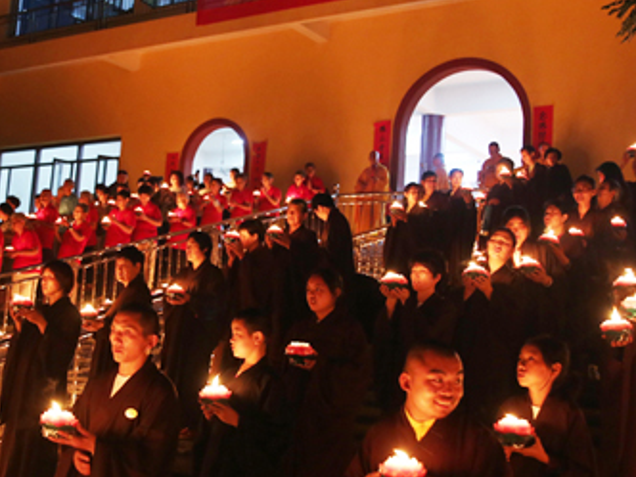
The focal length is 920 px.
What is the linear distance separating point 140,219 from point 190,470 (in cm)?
531

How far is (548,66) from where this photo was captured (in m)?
14.0

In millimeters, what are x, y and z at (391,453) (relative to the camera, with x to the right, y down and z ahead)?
(276, 818, 3604)

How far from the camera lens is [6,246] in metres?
11.3

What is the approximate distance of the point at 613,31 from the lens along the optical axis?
13.6 metres

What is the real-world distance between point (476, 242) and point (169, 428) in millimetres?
6752

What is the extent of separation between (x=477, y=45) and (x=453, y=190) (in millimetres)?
4899

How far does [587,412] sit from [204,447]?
2.98m

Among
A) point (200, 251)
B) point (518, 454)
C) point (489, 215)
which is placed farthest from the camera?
point (489, 215)

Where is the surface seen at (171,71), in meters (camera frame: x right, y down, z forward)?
(-2.86, -3.26, 17.70)

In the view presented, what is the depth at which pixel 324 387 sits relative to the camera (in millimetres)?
5573

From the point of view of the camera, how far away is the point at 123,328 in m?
4.46

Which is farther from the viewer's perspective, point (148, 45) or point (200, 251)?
point (148, 45)

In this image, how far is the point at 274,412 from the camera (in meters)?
5.10

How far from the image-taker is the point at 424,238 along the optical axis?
32.6ft

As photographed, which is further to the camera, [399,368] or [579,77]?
[579,77]

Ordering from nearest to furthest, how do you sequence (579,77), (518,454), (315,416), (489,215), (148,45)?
(518,454) < (315,416) < (489,215) < (579,77) < (148,45)

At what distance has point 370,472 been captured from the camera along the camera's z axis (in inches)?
145

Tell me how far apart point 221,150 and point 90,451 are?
15501 mm

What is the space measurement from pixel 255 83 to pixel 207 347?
399 inches

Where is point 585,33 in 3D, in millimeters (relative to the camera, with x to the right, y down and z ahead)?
(3864, -2994, 13787)

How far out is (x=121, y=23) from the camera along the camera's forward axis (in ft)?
59.6

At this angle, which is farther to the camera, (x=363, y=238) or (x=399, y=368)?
(x=363, y=238)
